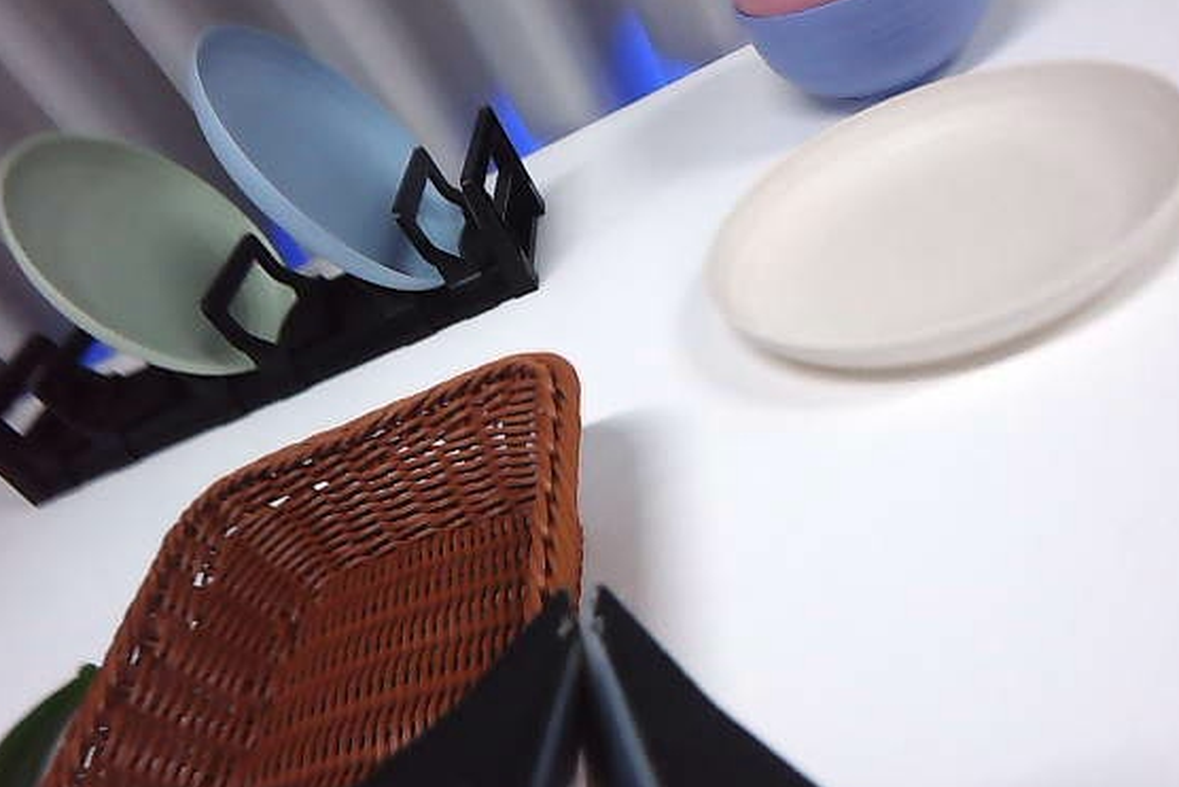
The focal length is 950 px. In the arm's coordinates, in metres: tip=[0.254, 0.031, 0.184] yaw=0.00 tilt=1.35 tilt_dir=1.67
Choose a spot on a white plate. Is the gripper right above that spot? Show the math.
White plate: pixel (959, 213)
Spot straight below the gripper: below the picture
Error right in the picture: about 0.126 m
Error up in the picture: about 0.325 m
Picture right, in the arm's axes = (cos(yaw), sin(yaw)) = (cos(0.00), sin(0.00)) = (1.000, 0.000)
Picture up, in the arm's axes = (-sin(yaw), cos(yaw)) = (0.000, 1.000)
Move = error right * picture right + error up * picture up = 0.126 * (1.000, 0.000) + 0.325 * (0.000, 1.000) = (0.126, 0.325) m
New position = tip + move = (0.254, 0.031) + (0.126, 0.325) = (0.380, 0.356) m
Distance to move = sqrt(0.126^2 + 0.325^2) = 0.349 m
Lined up (within 0.02 m)? 0.349 >= 0.02, so no
